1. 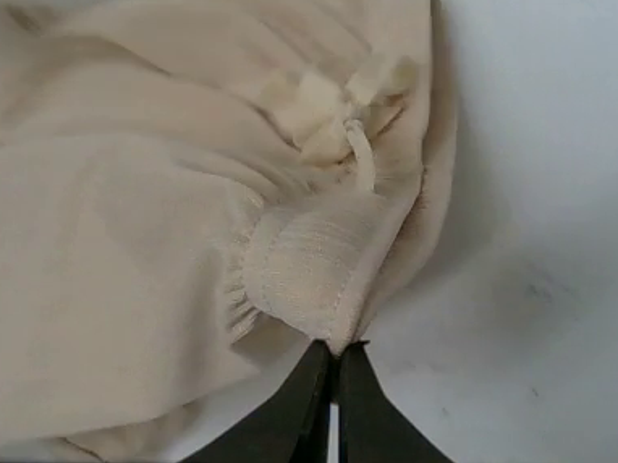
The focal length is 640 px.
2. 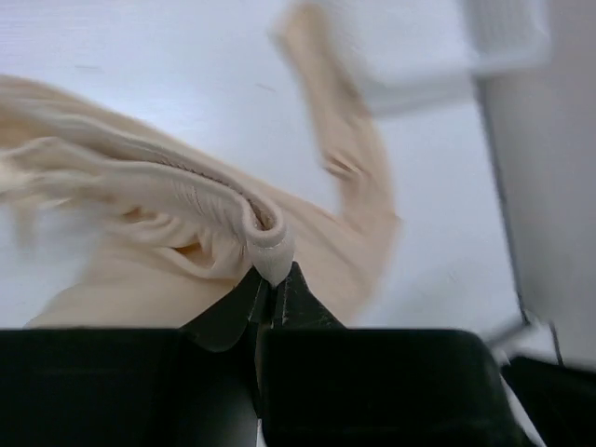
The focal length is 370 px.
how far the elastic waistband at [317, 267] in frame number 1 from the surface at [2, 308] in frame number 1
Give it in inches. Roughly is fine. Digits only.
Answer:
12
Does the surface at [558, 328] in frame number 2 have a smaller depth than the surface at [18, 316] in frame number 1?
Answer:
no
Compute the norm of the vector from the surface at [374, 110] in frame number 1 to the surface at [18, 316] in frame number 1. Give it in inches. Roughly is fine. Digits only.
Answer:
10
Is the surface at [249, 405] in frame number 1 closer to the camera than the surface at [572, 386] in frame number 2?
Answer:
no
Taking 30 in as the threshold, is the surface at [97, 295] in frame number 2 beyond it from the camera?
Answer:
no
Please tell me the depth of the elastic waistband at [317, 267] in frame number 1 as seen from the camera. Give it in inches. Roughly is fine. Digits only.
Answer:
6
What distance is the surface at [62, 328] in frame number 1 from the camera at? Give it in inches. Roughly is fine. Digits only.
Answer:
15
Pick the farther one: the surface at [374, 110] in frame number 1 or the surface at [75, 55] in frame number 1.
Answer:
surface at [75, 55] in frame number 1
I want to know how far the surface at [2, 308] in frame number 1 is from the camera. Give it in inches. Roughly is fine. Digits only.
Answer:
15
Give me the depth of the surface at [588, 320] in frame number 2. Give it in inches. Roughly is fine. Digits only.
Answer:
25
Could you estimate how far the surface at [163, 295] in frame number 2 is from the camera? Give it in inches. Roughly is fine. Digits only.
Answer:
16
